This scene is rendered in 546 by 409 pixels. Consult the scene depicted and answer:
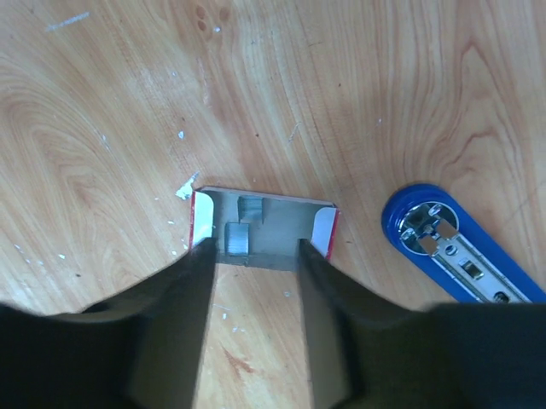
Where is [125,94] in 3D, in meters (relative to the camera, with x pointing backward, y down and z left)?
(-0.160, -0.052, 0.070)

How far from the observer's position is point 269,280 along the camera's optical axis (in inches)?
7.40

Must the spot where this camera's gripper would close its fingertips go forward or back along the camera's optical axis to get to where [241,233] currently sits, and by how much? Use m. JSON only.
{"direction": "forward", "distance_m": 0.024}

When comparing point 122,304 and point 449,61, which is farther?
point 449,61

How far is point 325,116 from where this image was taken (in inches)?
6.23

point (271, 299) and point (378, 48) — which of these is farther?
point (271, 299)

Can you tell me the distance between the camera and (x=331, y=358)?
0.06 m

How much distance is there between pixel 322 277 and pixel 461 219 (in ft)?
0.34

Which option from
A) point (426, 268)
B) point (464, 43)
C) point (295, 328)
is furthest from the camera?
point (295, 328)

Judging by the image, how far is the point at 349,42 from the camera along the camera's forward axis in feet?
0.48

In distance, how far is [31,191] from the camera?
0.18 metres

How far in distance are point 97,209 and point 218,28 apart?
4.44 inches

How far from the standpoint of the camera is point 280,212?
0.17 metres

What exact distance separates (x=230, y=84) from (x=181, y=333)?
114mm

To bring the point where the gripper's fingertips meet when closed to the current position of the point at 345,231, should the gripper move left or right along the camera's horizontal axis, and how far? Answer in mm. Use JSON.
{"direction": "right", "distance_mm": 46}

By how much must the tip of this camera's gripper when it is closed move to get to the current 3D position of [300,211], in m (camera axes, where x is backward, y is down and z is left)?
(-0.018, -0.015, -0.022)

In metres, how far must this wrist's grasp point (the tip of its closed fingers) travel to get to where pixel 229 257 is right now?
0.03

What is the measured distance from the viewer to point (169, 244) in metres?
0.18

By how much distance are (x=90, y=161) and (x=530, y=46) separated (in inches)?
8.45

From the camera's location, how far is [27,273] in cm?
19.5

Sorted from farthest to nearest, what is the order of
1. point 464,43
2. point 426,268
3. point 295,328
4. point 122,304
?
1. point 295,328
2. point 426,268
3. point 464,43
4. point 122,304

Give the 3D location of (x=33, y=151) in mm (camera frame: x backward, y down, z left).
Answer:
(-171, -27, 123)

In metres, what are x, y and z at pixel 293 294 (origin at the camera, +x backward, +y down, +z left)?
(-0.190, 0.053, -0.013)

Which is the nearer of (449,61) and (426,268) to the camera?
(449,61)

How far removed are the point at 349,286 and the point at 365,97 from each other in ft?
0.33

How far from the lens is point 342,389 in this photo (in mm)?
63

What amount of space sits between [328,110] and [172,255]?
11.4 centimetres
